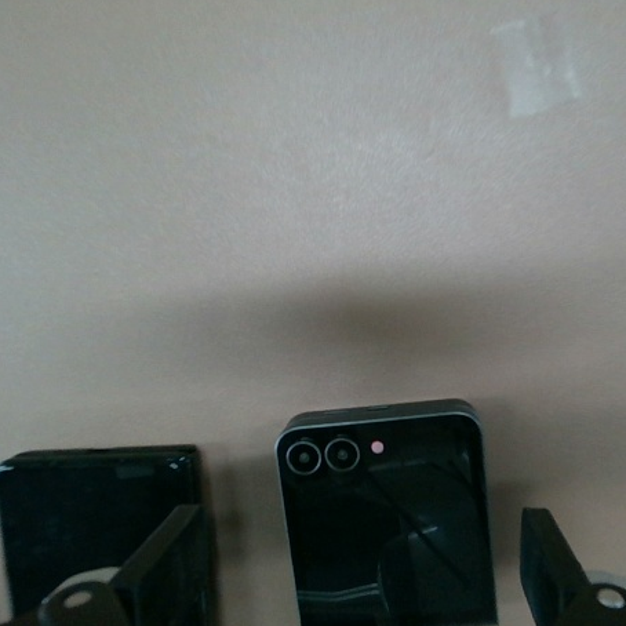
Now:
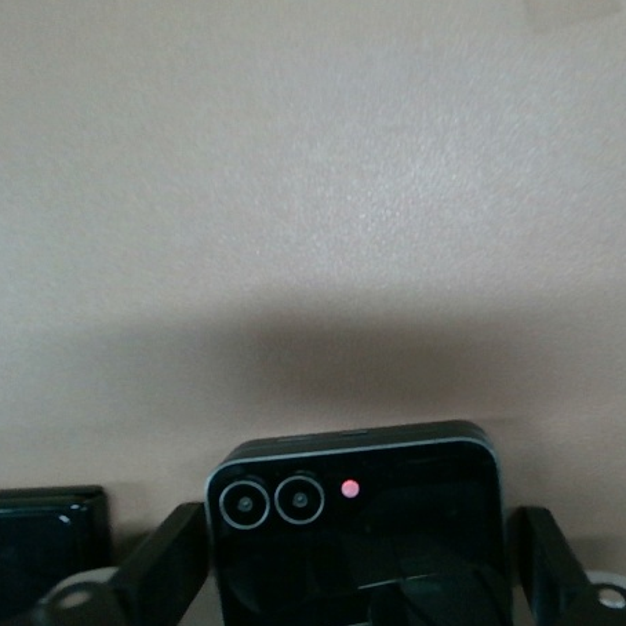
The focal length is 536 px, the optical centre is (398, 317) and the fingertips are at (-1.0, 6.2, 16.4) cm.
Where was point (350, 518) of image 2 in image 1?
[377, 467]
